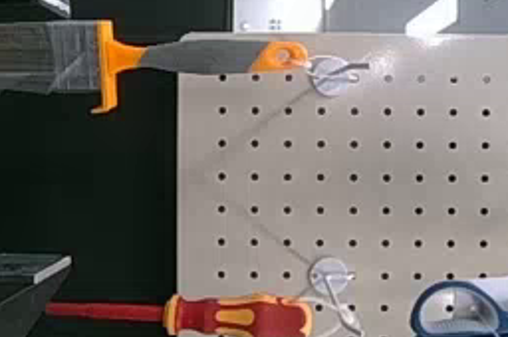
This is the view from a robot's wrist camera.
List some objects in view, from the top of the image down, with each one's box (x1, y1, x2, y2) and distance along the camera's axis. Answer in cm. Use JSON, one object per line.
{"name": "white pegboard hook", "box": [306, 56, 371, 97], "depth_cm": 37.3}
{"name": "white pegboard hook", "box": [310, 258, 365, 337], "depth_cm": 37.5}

